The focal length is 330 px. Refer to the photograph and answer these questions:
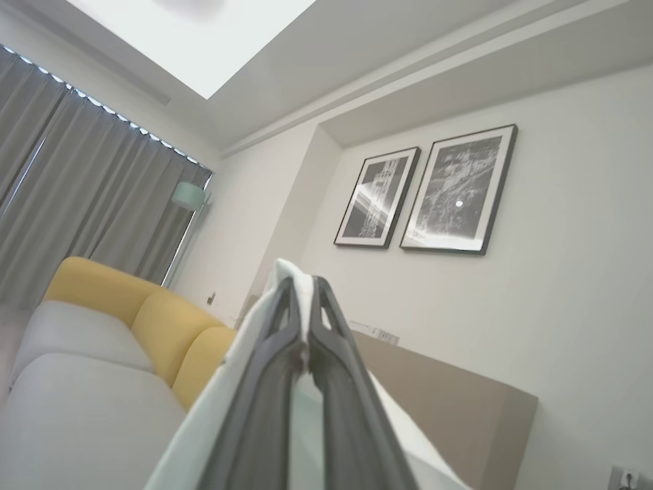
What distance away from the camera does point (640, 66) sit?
125.9 cm

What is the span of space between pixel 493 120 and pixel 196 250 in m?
2.615

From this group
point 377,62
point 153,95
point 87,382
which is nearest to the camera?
point 87,382

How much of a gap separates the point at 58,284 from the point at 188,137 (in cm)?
204.5

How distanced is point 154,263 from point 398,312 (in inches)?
117.98

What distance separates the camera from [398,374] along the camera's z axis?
1049mm

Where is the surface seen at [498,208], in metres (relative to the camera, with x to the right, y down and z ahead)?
(0.708, -0.149, 1.420)

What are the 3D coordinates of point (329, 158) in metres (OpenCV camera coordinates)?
(0.020, -0.621, 2.435)

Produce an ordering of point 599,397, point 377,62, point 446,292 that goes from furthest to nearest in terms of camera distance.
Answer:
point 377,62 → point 446,292 → point 599,397

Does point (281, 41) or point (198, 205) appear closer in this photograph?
point (281, 41)

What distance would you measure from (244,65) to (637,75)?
2.258 meters

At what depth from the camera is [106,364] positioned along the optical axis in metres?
1.310

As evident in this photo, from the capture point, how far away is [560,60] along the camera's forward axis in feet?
4.546

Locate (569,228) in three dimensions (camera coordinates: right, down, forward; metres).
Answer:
(0.846, -0.057, 1.195)

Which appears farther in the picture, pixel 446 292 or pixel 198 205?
pixel 198 205

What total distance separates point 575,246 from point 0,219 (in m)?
4.021

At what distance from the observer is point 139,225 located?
134.34 inches

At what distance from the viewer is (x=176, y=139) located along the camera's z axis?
3544 millimetres

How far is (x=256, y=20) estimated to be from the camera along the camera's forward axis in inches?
80.32

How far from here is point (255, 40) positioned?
7.157 ft

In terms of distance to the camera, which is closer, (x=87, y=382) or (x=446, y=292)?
(x=87, y=382)

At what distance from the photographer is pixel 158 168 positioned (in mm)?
3505

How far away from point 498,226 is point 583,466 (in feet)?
2.764
